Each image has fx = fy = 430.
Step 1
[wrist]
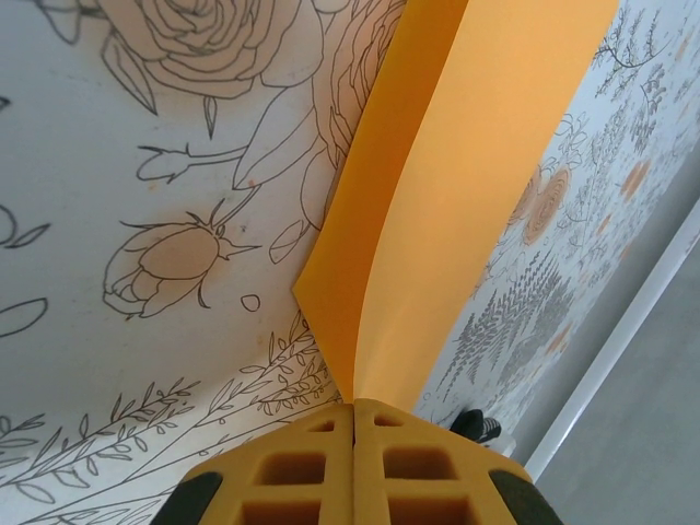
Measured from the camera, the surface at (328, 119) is 7.8 centimetres away.
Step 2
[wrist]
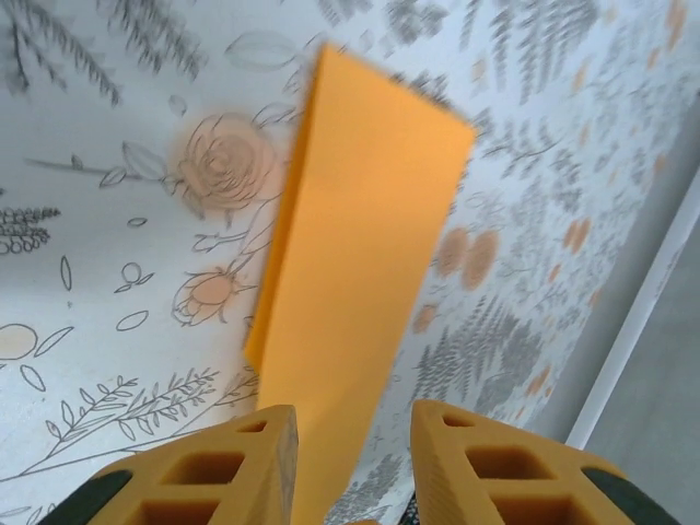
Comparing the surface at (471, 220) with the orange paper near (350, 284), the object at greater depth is the surface at (471, 220).
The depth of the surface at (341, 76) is 13.3 centimetres.
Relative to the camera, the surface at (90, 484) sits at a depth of 6.2 centimetres.
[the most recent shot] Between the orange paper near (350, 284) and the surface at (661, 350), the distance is 65.9 centimetres.
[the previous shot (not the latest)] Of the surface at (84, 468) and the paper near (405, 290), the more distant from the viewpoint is the paper near (405, 290).
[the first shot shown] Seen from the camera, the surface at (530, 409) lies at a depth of 65.9 centimetres.
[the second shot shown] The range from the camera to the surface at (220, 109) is 11.0 centimetres.
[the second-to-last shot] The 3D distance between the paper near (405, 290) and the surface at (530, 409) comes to 65.0 centimetres.
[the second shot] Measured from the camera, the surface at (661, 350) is 62.8 centimetres away.
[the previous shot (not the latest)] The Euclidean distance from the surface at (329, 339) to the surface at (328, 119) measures 4.5 centimetres.
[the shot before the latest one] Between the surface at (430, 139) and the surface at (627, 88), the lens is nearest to the surface at (430, 139).
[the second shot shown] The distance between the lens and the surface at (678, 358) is 61.4 centimetres.
